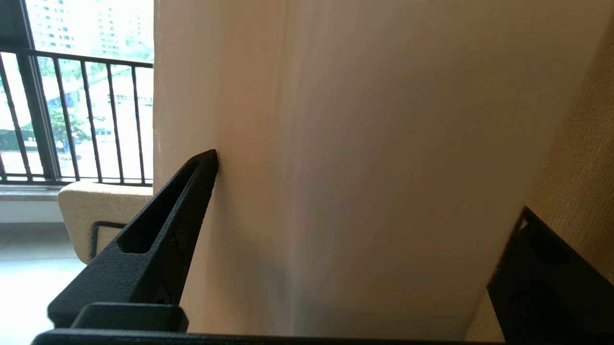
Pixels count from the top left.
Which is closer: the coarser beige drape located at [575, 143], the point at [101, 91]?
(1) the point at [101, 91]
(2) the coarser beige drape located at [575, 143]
2
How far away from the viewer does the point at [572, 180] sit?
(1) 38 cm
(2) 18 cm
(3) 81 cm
2
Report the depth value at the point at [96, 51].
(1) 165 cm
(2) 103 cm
1
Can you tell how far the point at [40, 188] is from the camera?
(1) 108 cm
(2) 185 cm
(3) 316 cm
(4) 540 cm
2
